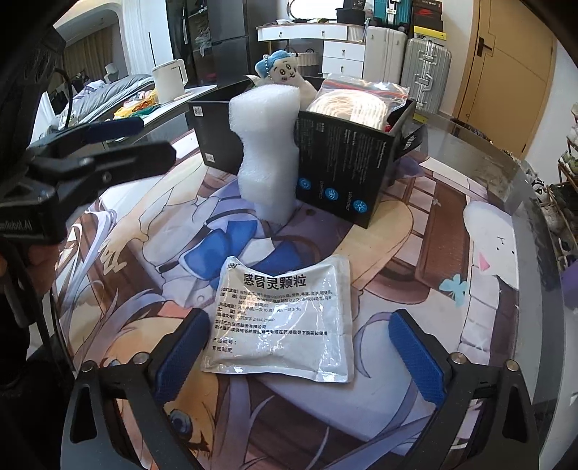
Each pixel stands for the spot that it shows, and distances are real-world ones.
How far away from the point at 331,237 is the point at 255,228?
0.053m

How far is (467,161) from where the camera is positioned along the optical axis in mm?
245

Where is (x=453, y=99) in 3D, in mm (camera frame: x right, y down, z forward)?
(1433, -1412, 1331)

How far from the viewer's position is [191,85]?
204.3 centimetres

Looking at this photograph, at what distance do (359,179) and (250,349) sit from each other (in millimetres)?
113

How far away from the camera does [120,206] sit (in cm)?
17.5

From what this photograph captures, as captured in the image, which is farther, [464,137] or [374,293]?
[464,137]

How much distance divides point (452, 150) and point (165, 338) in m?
0.401

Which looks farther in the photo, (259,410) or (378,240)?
(378,240)

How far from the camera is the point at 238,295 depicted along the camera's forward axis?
118 millimetres

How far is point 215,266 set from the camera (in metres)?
0.136

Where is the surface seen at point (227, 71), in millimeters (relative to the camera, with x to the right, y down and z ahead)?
(-755, -1861, 1652)

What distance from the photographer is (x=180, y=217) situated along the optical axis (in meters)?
0.162

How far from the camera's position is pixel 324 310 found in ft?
0.365

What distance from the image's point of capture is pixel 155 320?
0.112m

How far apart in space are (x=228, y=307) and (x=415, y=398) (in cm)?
11.6

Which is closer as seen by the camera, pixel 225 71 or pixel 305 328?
pixel 305 328
